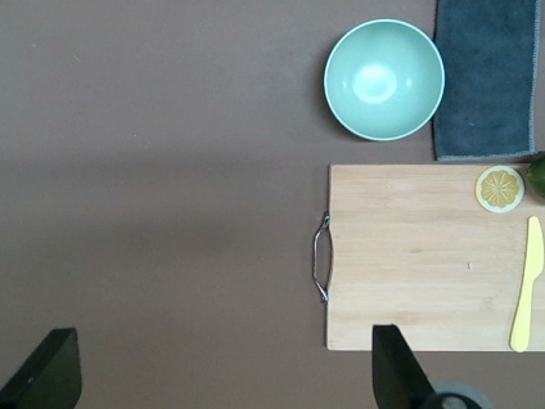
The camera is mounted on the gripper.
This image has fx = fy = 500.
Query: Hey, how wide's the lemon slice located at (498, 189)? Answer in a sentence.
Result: A grasp on the lemon slice located at (498, 189) requires a jaw opening of about 0.058 m.
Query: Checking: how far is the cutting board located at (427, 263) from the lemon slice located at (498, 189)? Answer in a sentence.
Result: The estimated distance from the lemon slice located at (498, 189) to the cutting board located at (427, 263) is 0.123 m.
